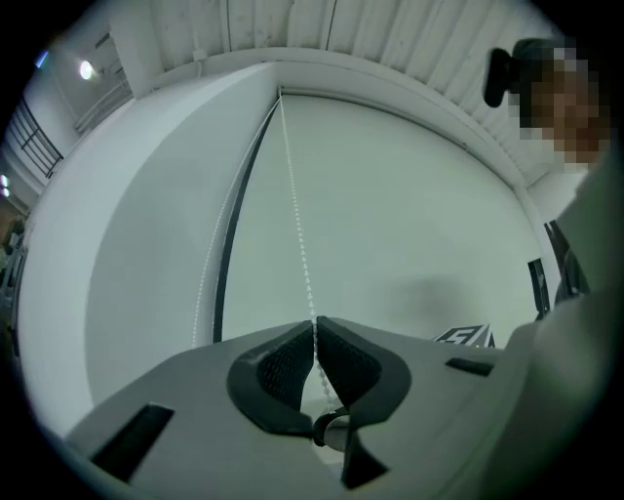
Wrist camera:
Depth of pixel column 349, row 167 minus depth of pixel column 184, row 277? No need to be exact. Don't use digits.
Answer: Twenty-two centimetres.
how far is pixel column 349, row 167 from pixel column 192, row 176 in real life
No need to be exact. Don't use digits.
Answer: Thirty-nine centimetres.
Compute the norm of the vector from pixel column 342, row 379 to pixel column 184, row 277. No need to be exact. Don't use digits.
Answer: Twenty-three centimetres.
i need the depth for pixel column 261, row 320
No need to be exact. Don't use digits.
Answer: Twenty-three centimetres.
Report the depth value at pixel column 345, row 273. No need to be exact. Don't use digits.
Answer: Twenty-eight centimetres.
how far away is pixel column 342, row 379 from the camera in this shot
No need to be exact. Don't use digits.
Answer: Seven centimetres.
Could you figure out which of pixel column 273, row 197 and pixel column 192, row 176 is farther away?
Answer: Pixel column 273, row 197.
